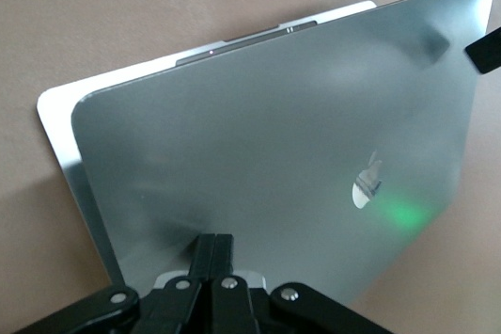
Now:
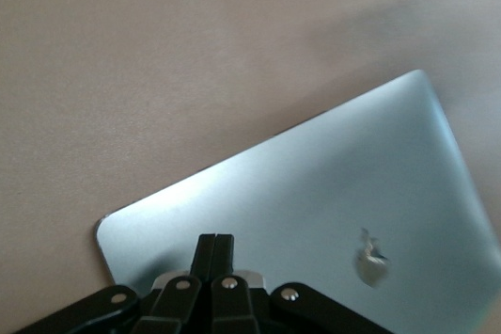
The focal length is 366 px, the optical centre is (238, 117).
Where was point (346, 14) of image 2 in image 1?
out of view
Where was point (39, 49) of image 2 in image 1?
out of view
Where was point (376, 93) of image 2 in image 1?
[332, 15]
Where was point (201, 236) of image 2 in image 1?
on the gripper
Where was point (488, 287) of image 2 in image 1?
[431, 204]
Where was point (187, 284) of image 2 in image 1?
on the gripper
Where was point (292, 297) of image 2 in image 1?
on the gripper
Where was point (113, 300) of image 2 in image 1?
on the gripper
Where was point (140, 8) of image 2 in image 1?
out of view
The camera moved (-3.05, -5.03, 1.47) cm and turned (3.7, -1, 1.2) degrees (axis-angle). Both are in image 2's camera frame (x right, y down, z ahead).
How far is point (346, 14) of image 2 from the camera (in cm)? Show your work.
Same point in image 1: out of view, so can't triangulate
Depth ≈ 31.7 cm
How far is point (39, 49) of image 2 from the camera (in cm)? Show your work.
Same point in image 1: out of view, so can't triangulate
Depth ≈ 19.2 cm
